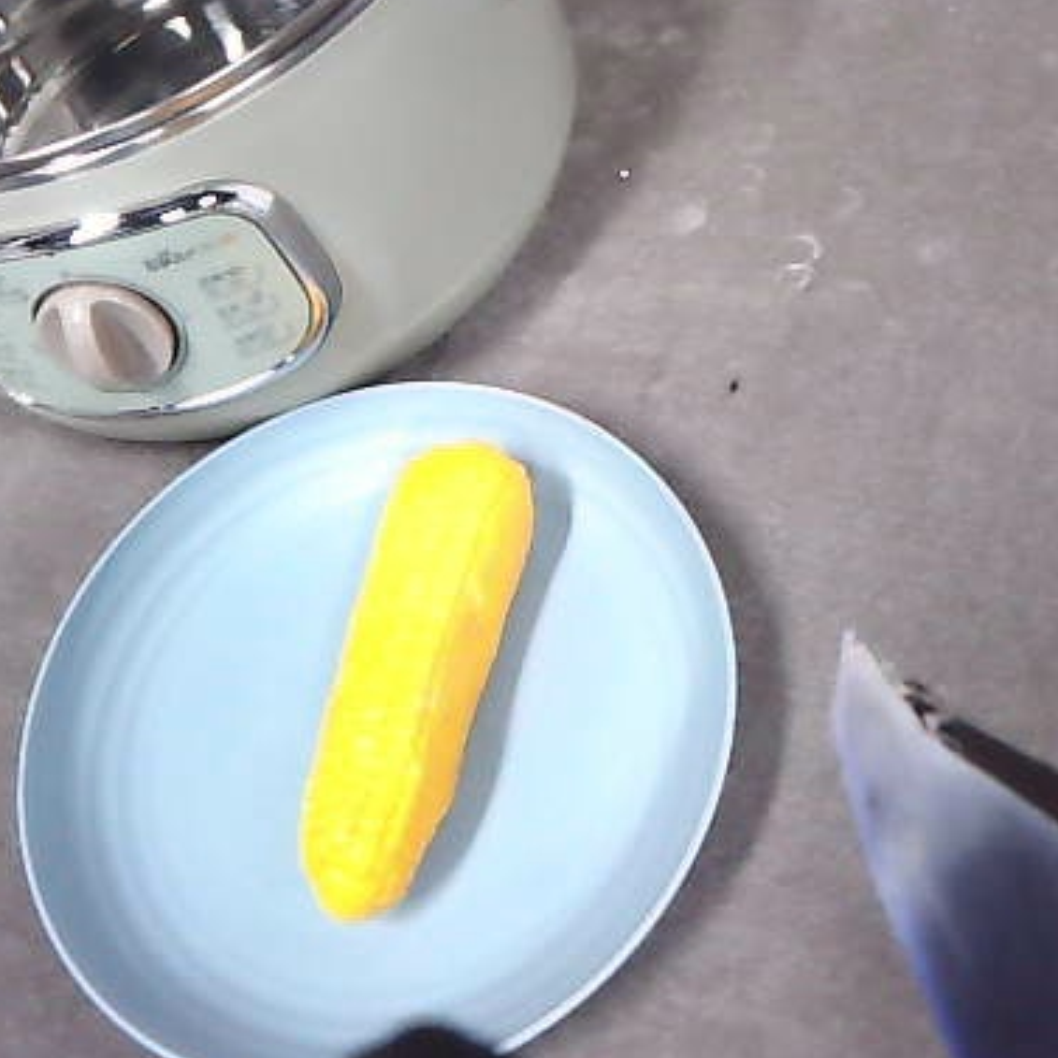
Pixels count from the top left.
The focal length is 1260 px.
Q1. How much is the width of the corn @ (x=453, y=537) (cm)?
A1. ~3.6 cm.

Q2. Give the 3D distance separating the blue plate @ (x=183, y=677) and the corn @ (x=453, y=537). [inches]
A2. ~3.9 in.

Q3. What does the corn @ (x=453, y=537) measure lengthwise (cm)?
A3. ~13.1 cm.

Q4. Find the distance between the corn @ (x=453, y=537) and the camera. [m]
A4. ~0.340 m.

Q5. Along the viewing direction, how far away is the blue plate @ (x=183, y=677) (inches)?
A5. ~14.9 in.

